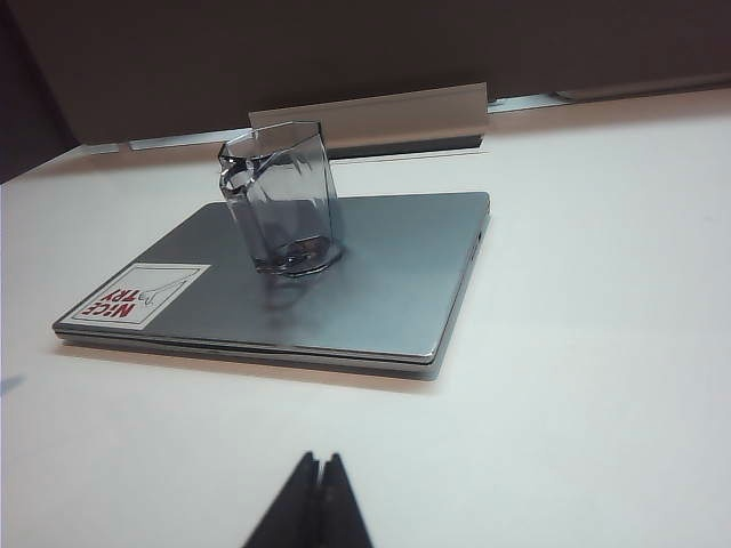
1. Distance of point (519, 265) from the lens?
40.1 centimeters.
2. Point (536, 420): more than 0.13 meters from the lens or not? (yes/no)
Yes.
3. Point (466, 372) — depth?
31.5 centimeters.
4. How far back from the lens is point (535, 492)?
24.1 centimeters.
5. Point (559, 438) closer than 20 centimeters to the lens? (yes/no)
No.
